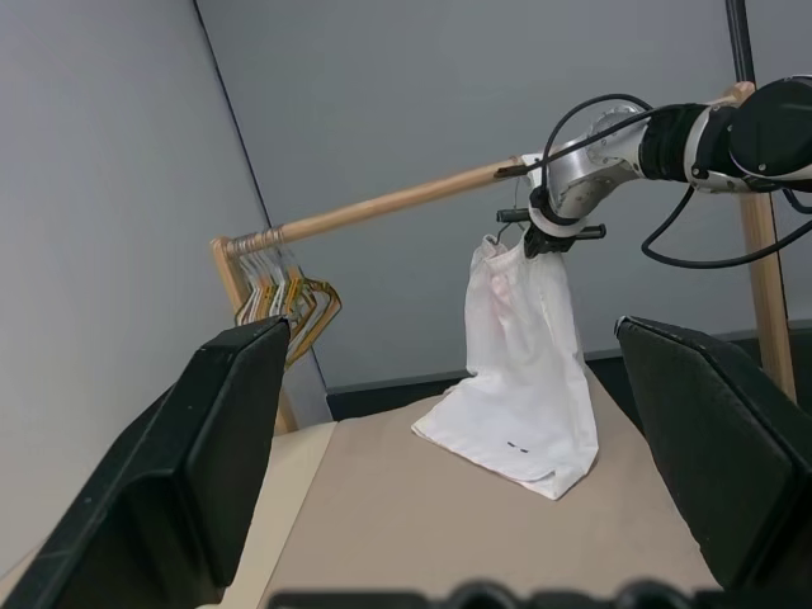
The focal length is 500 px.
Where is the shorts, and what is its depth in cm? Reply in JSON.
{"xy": [525, 367], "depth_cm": 66.6}
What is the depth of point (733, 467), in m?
0.07
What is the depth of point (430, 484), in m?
0.56
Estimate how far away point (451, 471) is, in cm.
56.8
